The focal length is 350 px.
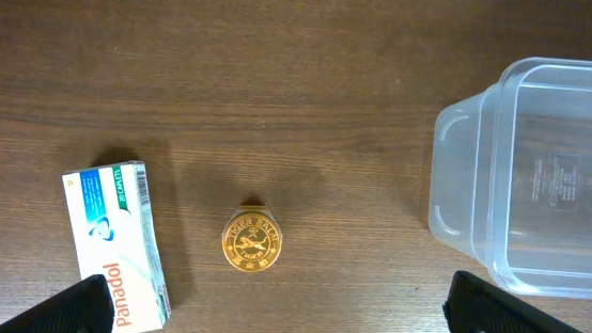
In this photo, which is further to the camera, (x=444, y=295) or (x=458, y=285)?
(x=444, y=295)

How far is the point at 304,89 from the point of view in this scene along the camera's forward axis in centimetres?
28.3

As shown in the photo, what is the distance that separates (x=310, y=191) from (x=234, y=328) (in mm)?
125

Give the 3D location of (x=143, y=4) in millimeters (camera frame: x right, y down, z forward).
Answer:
(-121, -128, 270)

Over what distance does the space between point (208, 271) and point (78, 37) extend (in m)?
0.211

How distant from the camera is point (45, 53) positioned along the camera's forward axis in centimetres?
26.1

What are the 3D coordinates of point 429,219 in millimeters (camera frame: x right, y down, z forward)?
(111, 44, 294)

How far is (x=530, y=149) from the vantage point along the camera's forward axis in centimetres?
30.3

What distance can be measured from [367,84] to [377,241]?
5.10 inches

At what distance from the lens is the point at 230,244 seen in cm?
22.5

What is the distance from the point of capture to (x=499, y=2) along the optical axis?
0.302 m

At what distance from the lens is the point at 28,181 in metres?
0.258

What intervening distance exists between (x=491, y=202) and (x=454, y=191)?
78 millimetres

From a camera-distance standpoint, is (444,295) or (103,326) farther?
(444,295)

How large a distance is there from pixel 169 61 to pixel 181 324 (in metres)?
0.210

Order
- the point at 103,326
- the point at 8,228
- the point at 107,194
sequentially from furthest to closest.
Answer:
the point at 8,228 > the point at 107,194 > the point at 103,326

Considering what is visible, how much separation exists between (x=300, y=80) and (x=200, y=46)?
0.278ft

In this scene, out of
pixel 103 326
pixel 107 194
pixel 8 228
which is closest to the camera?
pixel 103 326

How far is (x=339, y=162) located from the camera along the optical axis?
28.5 centimetres

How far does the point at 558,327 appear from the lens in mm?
66

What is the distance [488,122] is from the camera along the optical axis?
214 mm

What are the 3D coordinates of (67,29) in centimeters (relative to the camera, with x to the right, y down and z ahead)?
(-17.8, -10.7, 26.3)

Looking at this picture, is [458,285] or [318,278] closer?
[458,285]
